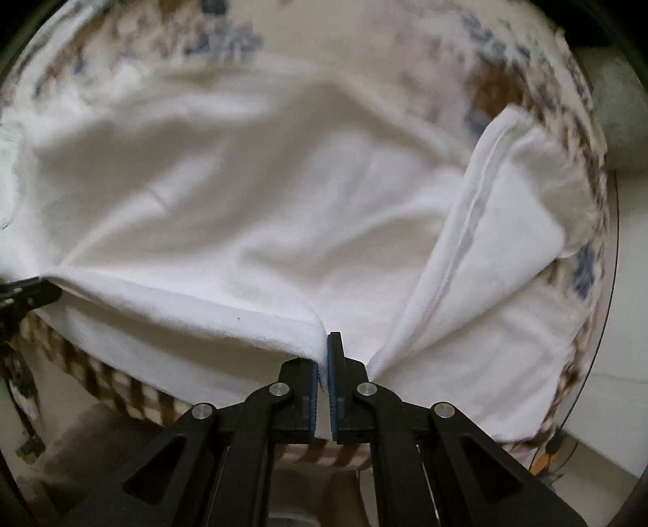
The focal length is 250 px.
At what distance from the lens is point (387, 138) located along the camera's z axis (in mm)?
144

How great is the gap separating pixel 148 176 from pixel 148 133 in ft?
0.111

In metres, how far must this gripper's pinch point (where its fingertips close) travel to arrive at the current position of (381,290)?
0.052

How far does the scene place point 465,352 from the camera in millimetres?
160

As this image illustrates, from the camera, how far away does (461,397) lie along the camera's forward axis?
0.522 ft

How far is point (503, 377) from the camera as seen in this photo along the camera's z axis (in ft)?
0.528

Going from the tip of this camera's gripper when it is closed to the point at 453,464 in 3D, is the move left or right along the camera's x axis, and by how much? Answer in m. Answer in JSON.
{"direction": "right", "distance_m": 0.036}

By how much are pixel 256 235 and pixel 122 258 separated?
10.3cm

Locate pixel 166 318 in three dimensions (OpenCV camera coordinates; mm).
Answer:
(-76, 20, 106)

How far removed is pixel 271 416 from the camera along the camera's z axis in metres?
0.069

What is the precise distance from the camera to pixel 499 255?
0.458 ft

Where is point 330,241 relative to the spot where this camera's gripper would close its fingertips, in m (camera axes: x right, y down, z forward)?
(0.006, -0.058, 0.017)

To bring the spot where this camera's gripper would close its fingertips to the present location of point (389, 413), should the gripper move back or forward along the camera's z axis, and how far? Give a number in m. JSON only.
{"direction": "back", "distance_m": 0.061}

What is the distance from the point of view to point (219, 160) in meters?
0.135

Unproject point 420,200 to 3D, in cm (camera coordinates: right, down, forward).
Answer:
(6.7, -5.2, 14.8)

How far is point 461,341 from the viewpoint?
16.0 cm

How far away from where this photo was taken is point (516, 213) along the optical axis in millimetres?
140

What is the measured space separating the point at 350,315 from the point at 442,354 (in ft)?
0.259

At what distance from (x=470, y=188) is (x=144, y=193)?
224 millimetres

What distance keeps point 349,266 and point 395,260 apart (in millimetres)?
30

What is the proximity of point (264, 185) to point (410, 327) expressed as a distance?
11.9cm

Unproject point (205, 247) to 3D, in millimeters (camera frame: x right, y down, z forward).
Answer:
(-71, -19, 143)
